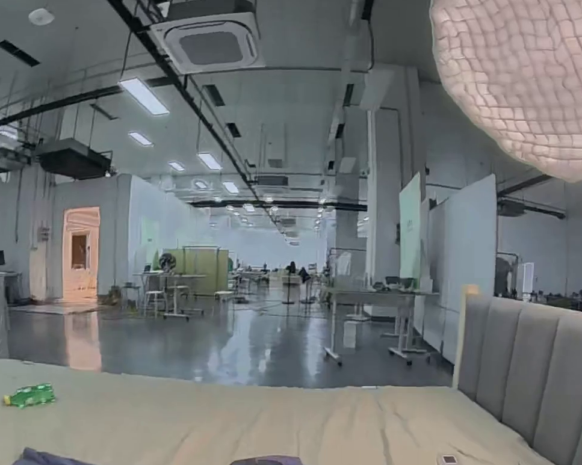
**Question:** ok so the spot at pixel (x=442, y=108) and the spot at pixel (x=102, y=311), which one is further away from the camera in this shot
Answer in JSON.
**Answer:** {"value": "spot at pixel (x=442, y=108)"}

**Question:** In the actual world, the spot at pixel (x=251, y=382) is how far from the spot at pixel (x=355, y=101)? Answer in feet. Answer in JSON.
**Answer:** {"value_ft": 21.7}

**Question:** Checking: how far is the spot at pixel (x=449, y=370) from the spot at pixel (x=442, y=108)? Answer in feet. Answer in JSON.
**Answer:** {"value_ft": 20.9}

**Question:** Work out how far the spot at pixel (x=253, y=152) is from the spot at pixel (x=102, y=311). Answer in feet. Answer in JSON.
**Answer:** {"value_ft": 18.0}

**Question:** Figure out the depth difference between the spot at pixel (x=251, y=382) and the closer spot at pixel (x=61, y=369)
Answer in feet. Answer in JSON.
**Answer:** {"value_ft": 4.8}

